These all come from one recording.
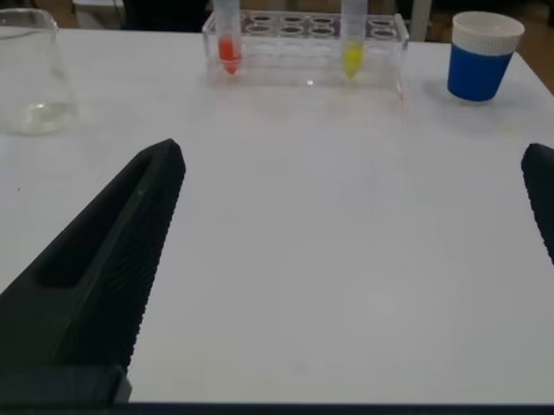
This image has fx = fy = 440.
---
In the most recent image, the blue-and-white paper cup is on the right.
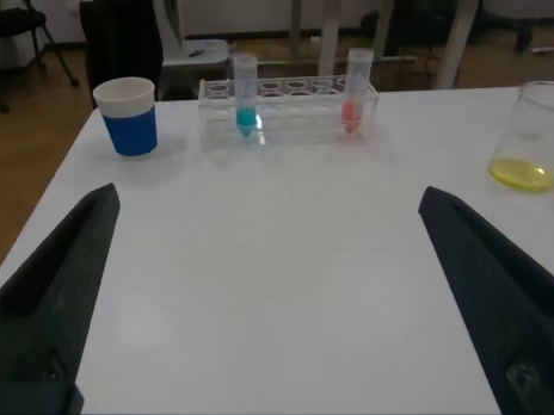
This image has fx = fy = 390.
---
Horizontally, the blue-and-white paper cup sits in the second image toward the left.
